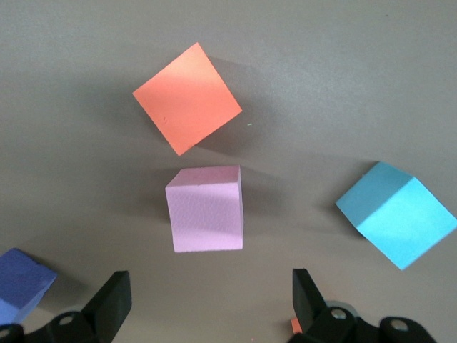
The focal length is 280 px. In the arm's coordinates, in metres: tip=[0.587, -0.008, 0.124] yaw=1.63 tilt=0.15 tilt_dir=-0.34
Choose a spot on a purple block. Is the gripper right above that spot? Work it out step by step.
Purple block: pixel (203, 196)
Where the gripper would land: (220, 225)
Offset right in the picture ≈ -0.013 m
Offset up in the picture ≈ 0.025 m
Picture right, in the arm's axes = (cos(yaw), sin(yaw)) = (cos(1.63), sin(1.63)) = (-0.059, 0.998)
Picture up, in the arm's axes = (-sin(yaw), cos(yaw)) = (-0.998, -0.059)
Move = offset right * picture right + offset up * picture up = -0.013 * (-0.059, 0.998) + 0.025 * (-0.998, -0.059) = (-0.024, -0.014) m
Target = tip + move = (0.587, -0.008) + (-0.024, -0.014) = (0.563, -0.022) m
Length of the move = sqrt((-0.024)^2 + (-0.014)^2) = 0.028 m
Lined up (within 0.02 m)? 0.028 >= 0.02, so no
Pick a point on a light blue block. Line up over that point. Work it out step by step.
Light blue block: pixel (389, 206)
Where the gripper would land: (220, 225)
Offset right in the picture ≈ 0.136 m
Offset up in the picture ≈ 0.016 m
Picture right, in the arm's axes = (cos(yaw), sin(yaw)) = (cos(1.63), sin(1.63)) = (-0.059, 0.998)
Picture up, in the arm's axes = (-sin(yaw), cos(yaw)) = (-0.998, -0.059)
Move = offset right * picture right + offset up * picture up = 0.136 * (-0.059, 0.998) + 0.016 * (-0.998, -0.059) = (-0.024, 0.135) m
Target = tip + move = (0.587, -0.008) + (-0.024, 0.135) = (0.563, 0.127) m
Length of the move = sqrt((-0.024)^2 + 0.135^2) = 0.137 m
Lined up to begin with (within 0.02 m)? 0.137 >= 0.02, so no
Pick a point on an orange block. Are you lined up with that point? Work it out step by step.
Orange block: pixel (188, 100)
Where the gripper would land: (220, 225)
Offset right in the picture ≈ -0.022 m
Offset up in the picture ≈ 0.099 m
Picture right, in the arm's axes = (cos(yaw), sin(yaw)) = (cos(1.63), sin(1.63)) = (-0.059, 0.998)
Picture up, in the arm's axes = (-sin(yaw), cos(yaw)) = (-0.998, -0.059)
Move = offset right * picture right + offset up * picture up = -0.022 * (-0.059, 0.998) + 0.099 * (-0.998, -0.059) = (-0.098, -0.028) m
Target = tip + move = (0.587, -0.008) + (-0.098, -0.028) = (0.489, -0.036) m
Length of the move = sqrt((-0.098)^2 + (-0.028)^2) = 0.102 m
Lined up (within 0.02 m)? 0.102 >= 0.02, so no
